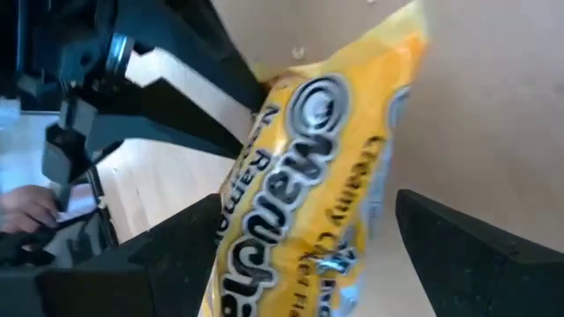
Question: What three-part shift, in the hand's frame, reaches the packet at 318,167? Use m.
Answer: 0.001 to the right, 0.021 up, 0.010 back

